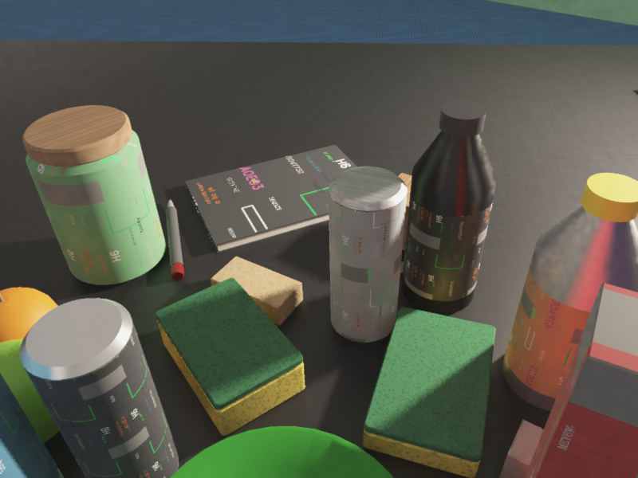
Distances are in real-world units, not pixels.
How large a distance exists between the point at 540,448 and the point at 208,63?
2.710 feet

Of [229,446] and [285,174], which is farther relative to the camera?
[285,174]

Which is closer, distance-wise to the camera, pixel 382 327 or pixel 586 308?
pixel 586 308

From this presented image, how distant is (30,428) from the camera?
28.1 centimetres

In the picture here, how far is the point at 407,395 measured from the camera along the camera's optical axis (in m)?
0.362

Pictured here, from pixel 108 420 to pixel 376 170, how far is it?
0.226 meters

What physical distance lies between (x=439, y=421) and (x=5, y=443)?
0.788 ft

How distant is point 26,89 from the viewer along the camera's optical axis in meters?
0.857

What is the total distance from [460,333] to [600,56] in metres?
0.720

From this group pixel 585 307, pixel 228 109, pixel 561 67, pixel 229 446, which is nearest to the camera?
pixel 585 307

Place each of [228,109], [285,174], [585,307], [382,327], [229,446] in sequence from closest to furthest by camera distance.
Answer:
[585,307] < [229,446] < [382,327] < [285,174] < [228,109]

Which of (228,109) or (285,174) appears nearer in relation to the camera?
(285,174)

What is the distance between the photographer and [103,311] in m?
0.278

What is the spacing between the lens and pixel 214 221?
54.7cm

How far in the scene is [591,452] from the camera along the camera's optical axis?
0.708 ft

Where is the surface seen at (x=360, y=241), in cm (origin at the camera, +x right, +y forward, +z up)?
(2.7, 36.4, -0.2)

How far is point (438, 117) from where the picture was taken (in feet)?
2.430

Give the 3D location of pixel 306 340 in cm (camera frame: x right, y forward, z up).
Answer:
(-1.0, 43.5, -8.1)

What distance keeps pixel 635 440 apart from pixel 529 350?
0.163m

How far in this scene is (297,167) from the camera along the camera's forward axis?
0.626m

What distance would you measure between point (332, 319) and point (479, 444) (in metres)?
0.149

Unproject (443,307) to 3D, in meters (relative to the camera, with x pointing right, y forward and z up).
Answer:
(0.103, 0.449, -0.057)

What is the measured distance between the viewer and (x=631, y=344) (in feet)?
0.637
